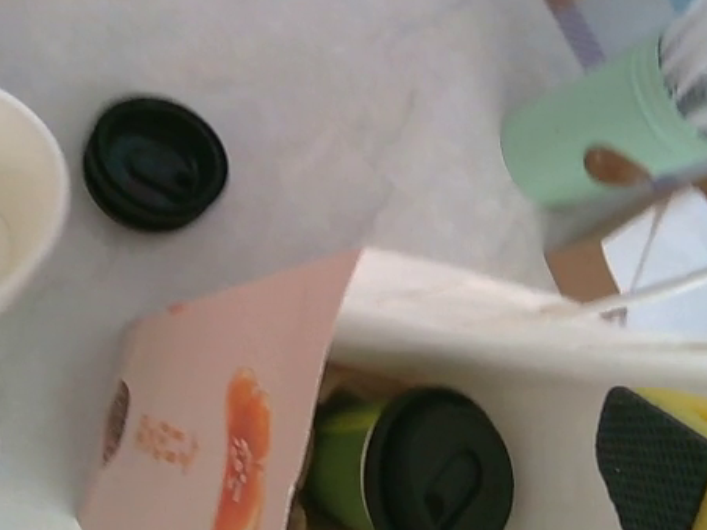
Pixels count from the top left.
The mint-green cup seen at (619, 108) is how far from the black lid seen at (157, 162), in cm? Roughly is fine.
Roughly 35 cm

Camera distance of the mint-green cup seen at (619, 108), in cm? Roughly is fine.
Roughly 47 cm

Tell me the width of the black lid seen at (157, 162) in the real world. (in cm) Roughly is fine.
Roughly 8 cm

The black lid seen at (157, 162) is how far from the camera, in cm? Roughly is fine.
Roughly 40 cm

